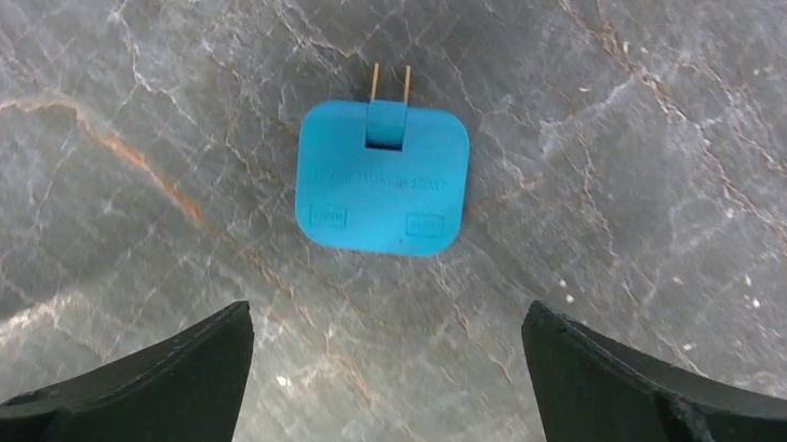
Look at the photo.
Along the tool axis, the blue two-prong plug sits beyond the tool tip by 63 millimeters.
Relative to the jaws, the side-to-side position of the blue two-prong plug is 2 millimeters left.
